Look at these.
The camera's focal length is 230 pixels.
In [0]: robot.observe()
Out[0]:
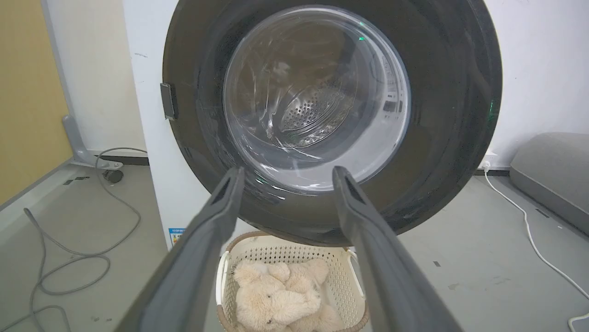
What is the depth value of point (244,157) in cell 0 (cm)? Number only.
49

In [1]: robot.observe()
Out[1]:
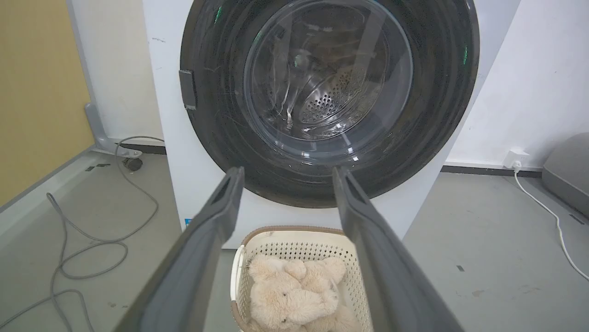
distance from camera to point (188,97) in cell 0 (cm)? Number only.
38

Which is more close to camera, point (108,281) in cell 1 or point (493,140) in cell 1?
point (108,281) in cell 1

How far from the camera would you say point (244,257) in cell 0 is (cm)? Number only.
56

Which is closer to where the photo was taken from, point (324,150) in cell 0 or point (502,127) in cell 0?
point (324,150) in cell 0

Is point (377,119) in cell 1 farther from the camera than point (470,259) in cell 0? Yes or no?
No.

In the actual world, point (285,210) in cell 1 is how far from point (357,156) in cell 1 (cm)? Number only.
22

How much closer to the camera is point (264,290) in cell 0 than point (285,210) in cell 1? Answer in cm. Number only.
11

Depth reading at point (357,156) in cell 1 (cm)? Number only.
50

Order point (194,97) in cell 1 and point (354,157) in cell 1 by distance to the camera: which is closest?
point (194,97) in cell 1

